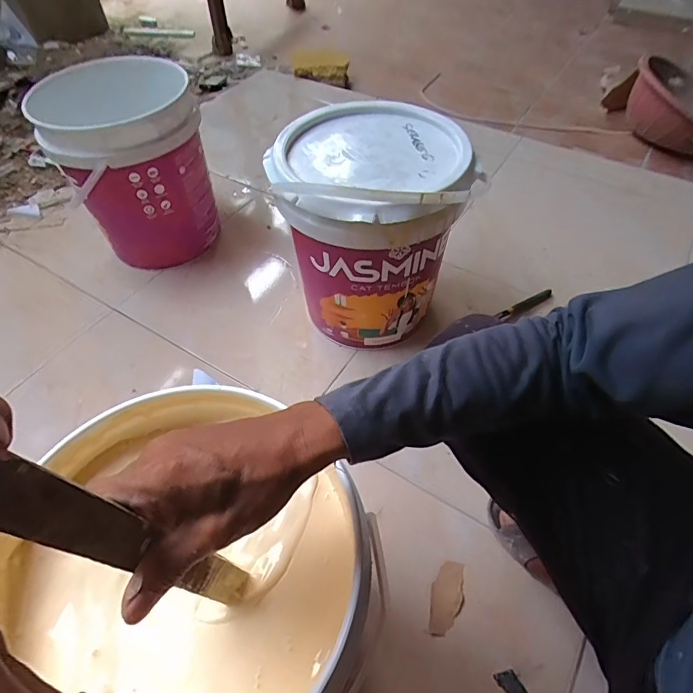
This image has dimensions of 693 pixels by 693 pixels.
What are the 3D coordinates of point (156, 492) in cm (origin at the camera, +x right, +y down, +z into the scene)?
(-10.3, 7.9, 24.4)

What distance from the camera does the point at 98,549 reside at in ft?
0.74

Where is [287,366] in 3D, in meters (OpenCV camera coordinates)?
(-0.110, 0.037, 0.830)

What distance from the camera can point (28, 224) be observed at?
1.11 meters

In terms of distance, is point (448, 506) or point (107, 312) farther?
point (107, 312)

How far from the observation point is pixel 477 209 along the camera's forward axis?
108.2 centimetres

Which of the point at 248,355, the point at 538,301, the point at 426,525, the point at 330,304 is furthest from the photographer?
the point at 538,301

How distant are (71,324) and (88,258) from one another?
0.651 feet

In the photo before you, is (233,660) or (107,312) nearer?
(233,660)

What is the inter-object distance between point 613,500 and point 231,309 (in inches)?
29.33

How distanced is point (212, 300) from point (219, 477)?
2.419 feet

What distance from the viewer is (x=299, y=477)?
27.8 cm

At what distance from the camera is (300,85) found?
152.0 centimetres

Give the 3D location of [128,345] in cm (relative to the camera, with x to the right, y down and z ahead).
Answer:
(-42.5, -0.2, 87.6)

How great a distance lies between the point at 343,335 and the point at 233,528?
58.6 centimetres

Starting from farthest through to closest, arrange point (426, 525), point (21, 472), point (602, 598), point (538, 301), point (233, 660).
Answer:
point (538, 301), point (426, 525), point (602, 598), point (233, 660), point (21, 472)

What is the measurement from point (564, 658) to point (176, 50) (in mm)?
2271

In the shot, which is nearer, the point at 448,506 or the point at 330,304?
the point at 448,506

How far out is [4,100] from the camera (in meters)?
1.46

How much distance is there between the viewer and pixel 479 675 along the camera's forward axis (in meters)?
0.56

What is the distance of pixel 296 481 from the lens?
0.28 m

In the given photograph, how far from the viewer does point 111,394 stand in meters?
0.81

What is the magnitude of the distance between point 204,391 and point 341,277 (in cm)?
34.1
